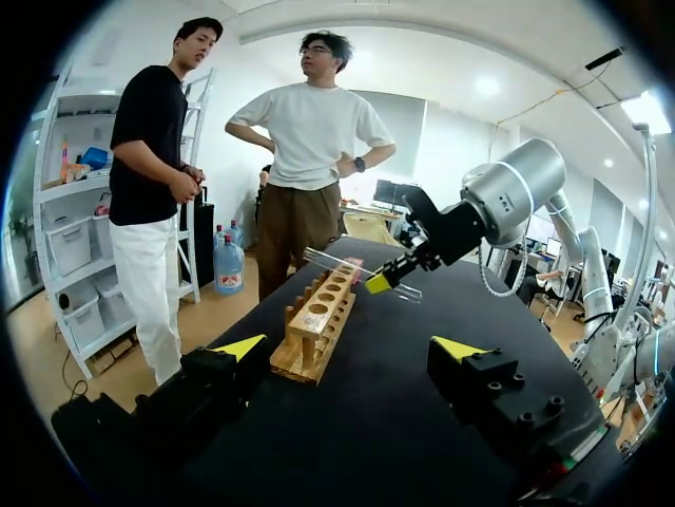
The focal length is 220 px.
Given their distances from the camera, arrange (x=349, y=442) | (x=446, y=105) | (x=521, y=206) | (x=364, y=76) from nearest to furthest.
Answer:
(x=349, y=442) → (x=521, y=206) → (x=364, y=76) → (x=446, y=105)

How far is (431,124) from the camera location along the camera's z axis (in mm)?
2343

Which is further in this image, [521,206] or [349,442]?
[521,206]

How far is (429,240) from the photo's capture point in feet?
0.94

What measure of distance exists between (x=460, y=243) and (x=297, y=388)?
0.904 feet

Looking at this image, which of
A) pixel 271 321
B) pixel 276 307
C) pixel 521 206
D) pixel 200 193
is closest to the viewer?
pixel 521 206

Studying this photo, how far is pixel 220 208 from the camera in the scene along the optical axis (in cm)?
206.6

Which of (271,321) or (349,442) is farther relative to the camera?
(271,321)

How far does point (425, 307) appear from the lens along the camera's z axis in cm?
47.3

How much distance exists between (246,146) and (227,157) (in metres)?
0.33

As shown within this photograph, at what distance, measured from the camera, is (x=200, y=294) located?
1571 mm

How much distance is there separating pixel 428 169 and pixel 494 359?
9.548 ft

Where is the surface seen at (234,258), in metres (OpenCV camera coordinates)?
(-0.912, 0.001, 1.630)

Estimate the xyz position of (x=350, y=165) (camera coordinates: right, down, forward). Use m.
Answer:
(0.012, -0.423, 0.954)

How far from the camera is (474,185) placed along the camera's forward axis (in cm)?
26.2

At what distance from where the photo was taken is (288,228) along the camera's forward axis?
1.04 meters

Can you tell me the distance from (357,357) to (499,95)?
2760 mm

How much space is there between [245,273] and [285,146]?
162.3 centimetres

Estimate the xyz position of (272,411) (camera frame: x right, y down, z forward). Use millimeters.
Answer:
(-80, 163, 186)

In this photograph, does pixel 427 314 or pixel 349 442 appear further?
pixel 427 314

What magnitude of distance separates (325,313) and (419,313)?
0.27 meters

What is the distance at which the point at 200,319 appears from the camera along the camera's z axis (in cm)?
129.2

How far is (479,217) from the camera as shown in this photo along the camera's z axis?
262 millimetres
